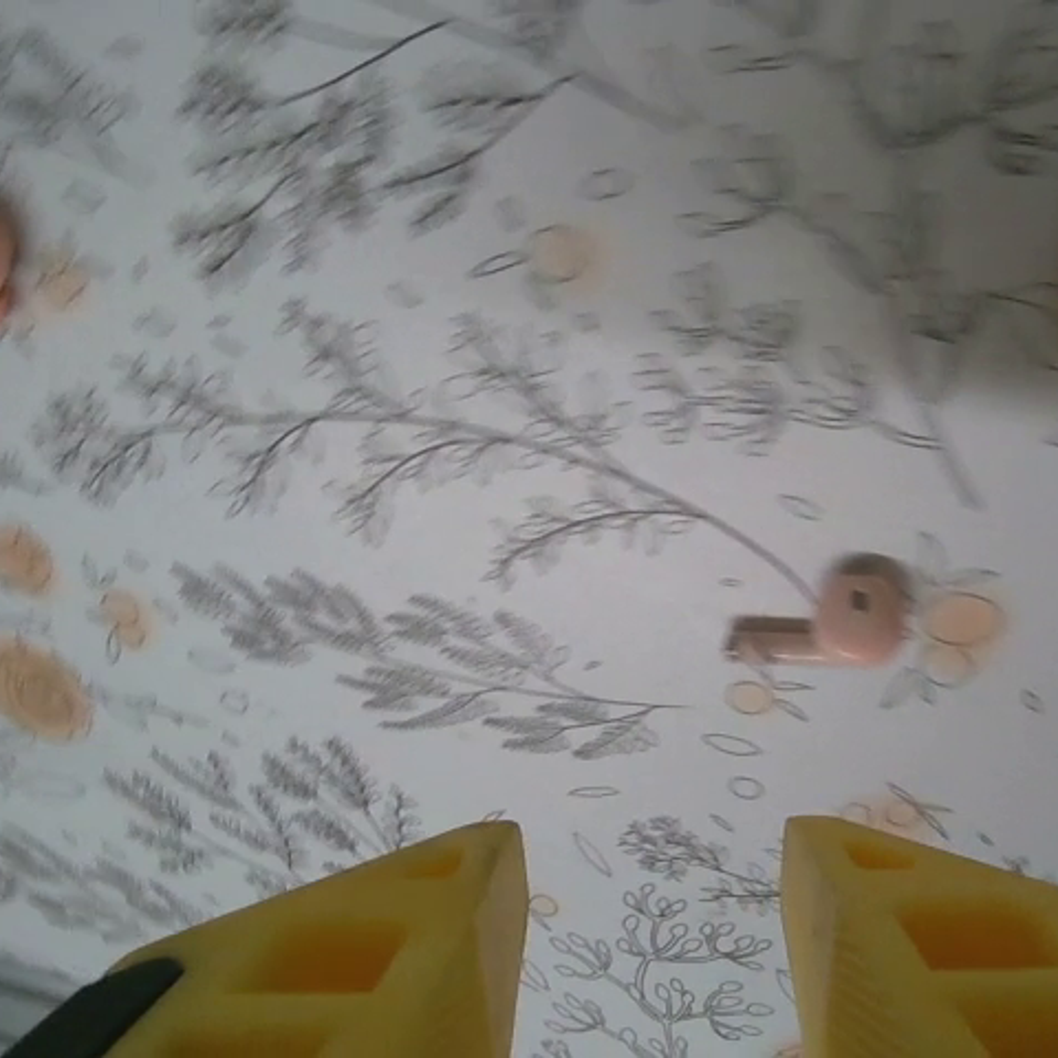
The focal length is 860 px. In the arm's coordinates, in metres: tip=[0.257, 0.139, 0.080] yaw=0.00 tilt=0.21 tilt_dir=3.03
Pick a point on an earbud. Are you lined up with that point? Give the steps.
Earbud: at (860, 616)
Spot straight below the gripper: (727, 568)
Gap right in the image ~ 0.023 m
Gap up in the image ~ -0.003 m
Image right, in the arm's axes = (cos(yaw), sin(yaw)) = (cos(0.00), sin(0.00)) = (1.000, 0.000)
Image up, in the arm's axes = (-sin(yaw), cos(yaw)) = (0.000, 1.000)
Move = gap right * image right + gap up * image up = 0.023 * (1.000, 0.000) + (-0.003) * (0.000, 1.000) = (0.023, -0.003) m
New position = tip + move = (0.257, 0.139) + (0.023, -0.003) = (0.280, 0.136) m
Length of the move = sqrt(0.023**2 + (-0.003)**2) = 0.023 m
Lined up (within 0.02 m)? 0.023 >= 0.02, so no
